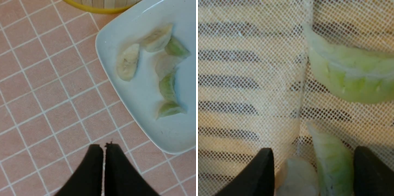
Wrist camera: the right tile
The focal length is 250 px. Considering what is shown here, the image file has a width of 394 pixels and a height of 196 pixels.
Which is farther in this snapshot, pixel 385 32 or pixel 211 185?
pixel 211 185

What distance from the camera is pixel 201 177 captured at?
5.45 inches

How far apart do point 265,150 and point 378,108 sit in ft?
0.178

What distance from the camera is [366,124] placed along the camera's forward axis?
0.113 meters

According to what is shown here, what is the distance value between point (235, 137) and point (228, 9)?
65 millimetres

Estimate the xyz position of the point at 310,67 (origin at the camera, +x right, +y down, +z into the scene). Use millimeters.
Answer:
(7, -14, 116)

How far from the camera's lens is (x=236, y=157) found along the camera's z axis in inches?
5.25

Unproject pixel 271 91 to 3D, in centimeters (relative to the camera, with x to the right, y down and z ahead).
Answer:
(-1.2, -0.3, 12.3)

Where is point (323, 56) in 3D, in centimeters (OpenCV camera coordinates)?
(1.2, -1.8, 10.6)

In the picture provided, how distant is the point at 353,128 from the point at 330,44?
40mm

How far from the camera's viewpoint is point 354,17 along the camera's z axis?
0.353 feet

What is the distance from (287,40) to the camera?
0.388 ft

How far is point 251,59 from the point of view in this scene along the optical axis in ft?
0.408

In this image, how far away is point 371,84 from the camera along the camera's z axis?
100 millimetres

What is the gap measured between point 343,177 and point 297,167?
2.1cm

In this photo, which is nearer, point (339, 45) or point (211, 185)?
point (339, 45)

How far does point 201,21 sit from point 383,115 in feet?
0.330

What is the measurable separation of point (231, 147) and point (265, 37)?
60 mm

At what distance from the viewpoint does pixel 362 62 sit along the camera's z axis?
100 mm

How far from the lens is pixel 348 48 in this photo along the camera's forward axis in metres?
0.105
